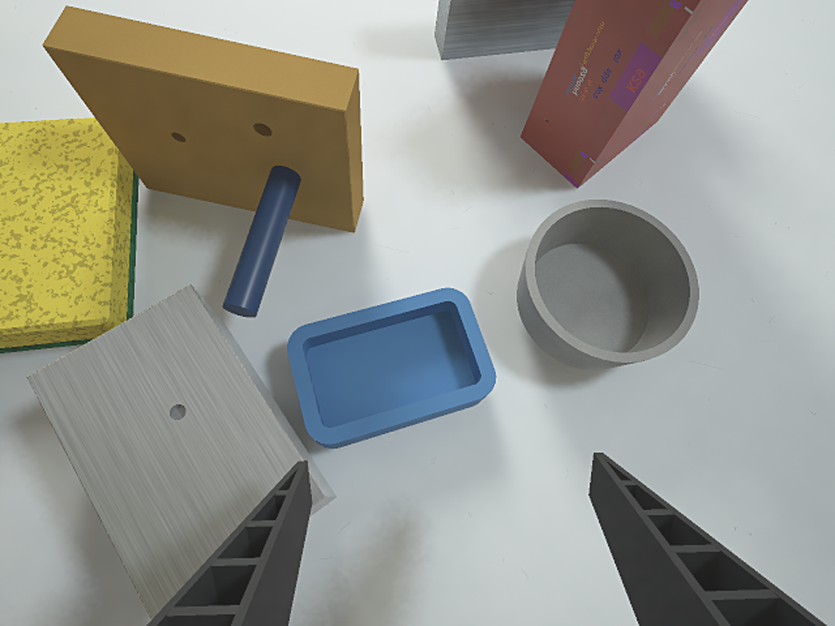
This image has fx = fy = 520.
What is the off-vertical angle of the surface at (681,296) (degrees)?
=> 7
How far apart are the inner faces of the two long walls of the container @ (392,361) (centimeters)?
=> 4.2
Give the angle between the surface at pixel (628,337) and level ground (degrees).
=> 0
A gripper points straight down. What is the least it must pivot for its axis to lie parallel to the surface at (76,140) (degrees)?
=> 90
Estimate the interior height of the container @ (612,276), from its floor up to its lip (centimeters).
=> 3.1
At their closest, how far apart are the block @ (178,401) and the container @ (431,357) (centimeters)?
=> 0.5
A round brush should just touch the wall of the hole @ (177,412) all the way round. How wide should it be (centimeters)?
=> 0.6
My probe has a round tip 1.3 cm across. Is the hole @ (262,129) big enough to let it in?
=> no
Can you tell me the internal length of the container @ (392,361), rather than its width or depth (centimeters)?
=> 7.4
